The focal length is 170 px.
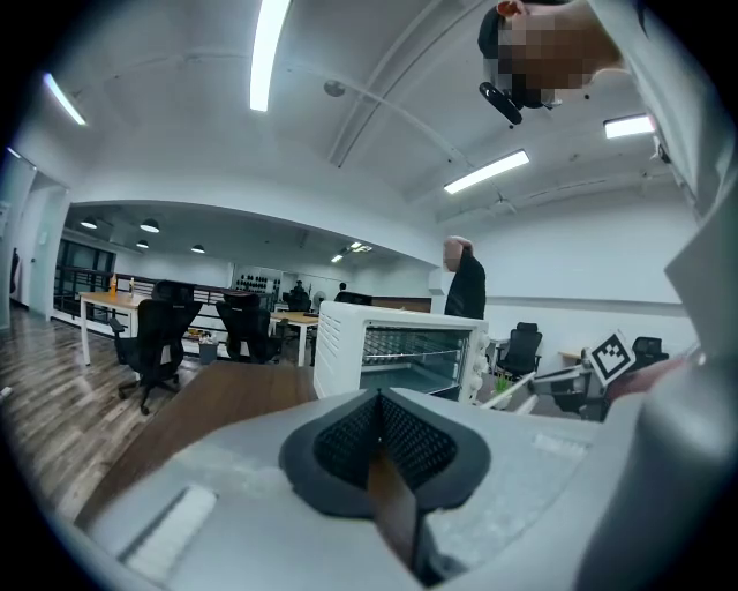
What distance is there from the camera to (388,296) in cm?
521.1

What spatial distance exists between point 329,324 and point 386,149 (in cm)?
291.8

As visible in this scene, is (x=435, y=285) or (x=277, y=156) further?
(x=435, y=285)

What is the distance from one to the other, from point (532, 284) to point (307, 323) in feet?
11.117

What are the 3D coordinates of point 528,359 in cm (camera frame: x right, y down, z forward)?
(231.0, 92.3, 195.5)

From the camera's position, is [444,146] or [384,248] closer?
[444,146]

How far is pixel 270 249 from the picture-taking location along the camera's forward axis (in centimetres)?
380.5

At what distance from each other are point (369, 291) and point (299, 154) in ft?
11.906

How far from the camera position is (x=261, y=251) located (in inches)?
146.03

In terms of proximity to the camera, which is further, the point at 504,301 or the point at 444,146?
the point at 504,301

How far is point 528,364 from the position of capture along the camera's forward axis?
1923 mm

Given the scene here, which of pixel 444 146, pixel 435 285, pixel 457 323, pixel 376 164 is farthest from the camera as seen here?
pixel 435 285

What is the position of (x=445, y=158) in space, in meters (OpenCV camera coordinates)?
(1.123, -2.088, 2.103)

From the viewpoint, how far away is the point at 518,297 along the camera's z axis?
2.364 metres

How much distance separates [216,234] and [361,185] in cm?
352.7

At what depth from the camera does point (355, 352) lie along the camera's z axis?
258 mm

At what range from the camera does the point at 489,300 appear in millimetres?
2868

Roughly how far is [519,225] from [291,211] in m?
3.723

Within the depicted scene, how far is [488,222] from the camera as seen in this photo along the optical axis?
2.867 meters

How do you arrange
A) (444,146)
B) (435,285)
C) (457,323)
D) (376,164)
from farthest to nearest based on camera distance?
(435,285) > (376,164) > (444,146) > (457,323)

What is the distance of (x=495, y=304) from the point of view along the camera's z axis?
2.769 metres

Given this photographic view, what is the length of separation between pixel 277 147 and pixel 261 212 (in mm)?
1123

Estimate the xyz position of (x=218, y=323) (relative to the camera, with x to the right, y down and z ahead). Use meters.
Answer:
(-2.463, 0.436, 2.264)
